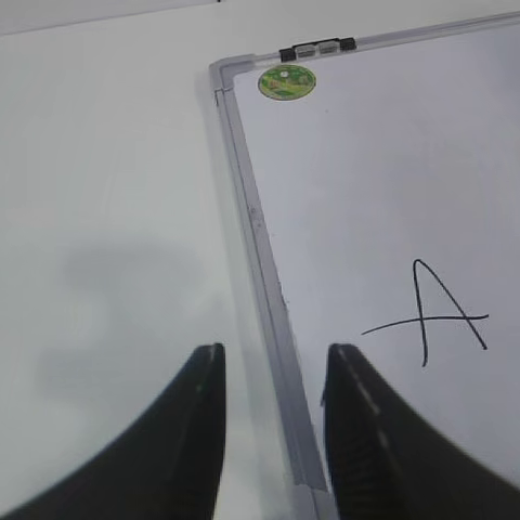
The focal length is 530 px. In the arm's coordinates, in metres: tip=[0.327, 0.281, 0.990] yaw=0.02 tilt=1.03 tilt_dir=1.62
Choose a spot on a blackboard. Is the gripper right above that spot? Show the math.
Blackboard: pixel (257, 233)
Going straight down, the gripper lands: below the image
Gap right in the image: about -0.016 m
Gap up in the image: about 0.192 m
Image right, in the arm's axes = (cos(yaw), sin(yaw)) = (cos(0.02), sin(0.02)) = (1.000, 0.020)
Image up, in the arm's axes = (-sin(yaw), cos(yaw)) = (-0.020, 1.000)
Move = gap right * image right + gap up * image up = -0.016 * (1.000, 0.020) + 0.192 * (-0.020, 1.000) = (-0.020, 0.192) m
Goal = tip + move = (0.327, 0.281) + (-0.020, 0.192) = (0.307, 0.473) m
Length of the move = sqrt((-0.020)^2 + 0.192^2) = 0.193 m
Lined up (within 0.02 m)? 0.193 >= 0.02, so no
